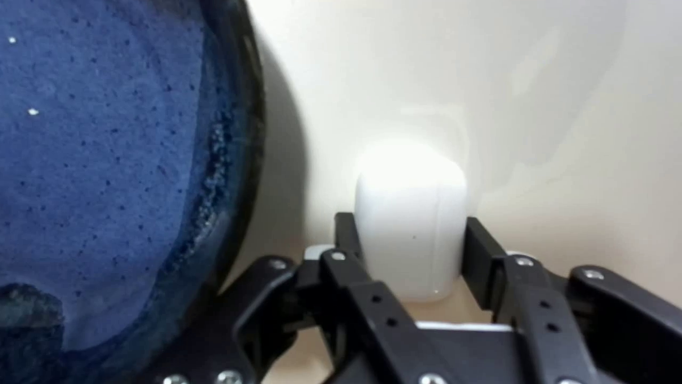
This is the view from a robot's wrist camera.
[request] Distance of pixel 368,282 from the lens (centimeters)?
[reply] I'd estimate 10.4cm.
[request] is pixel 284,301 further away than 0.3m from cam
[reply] No.
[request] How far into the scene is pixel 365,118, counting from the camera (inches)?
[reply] It's 6.8in away.
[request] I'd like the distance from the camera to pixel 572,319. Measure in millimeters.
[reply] Its depth is about 92mm.
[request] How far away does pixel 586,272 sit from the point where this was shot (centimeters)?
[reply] Around 11.9cm.
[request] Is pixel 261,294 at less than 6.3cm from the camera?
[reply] No.
